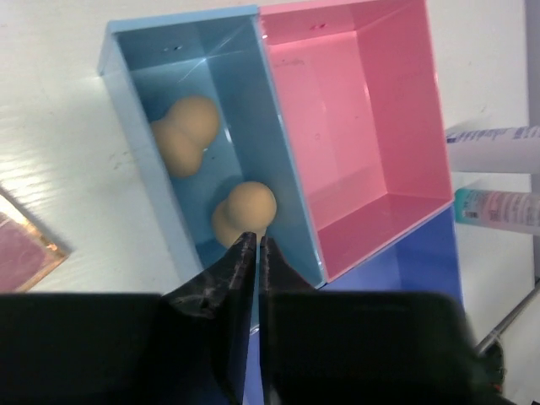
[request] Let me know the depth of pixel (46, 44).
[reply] ~18.5 centimeters
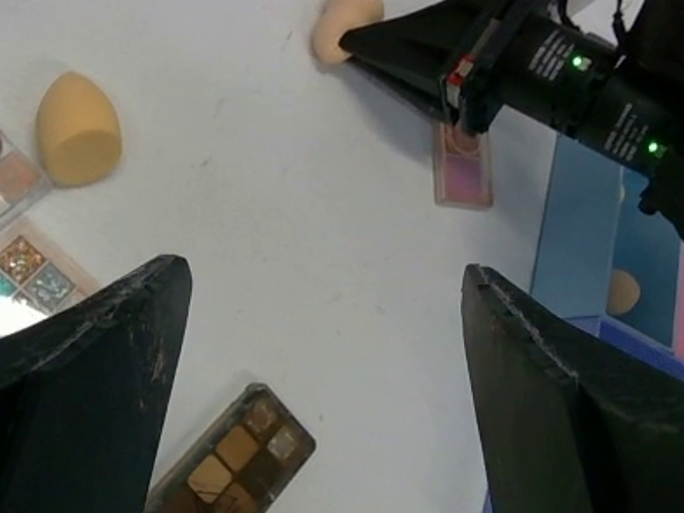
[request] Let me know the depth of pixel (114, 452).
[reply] ~11.0 centimeters
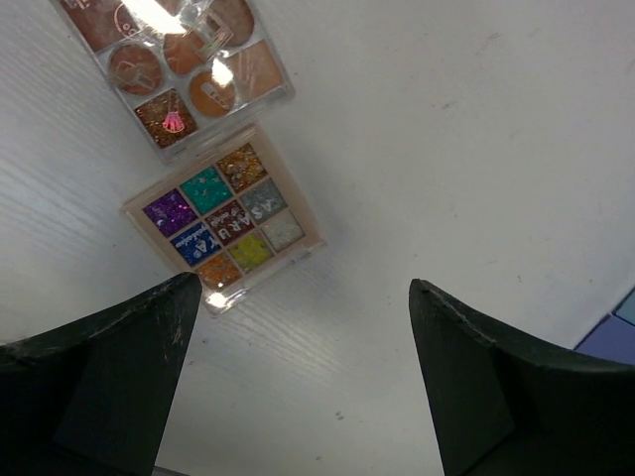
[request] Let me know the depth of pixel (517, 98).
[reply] ~21.7 centimeters
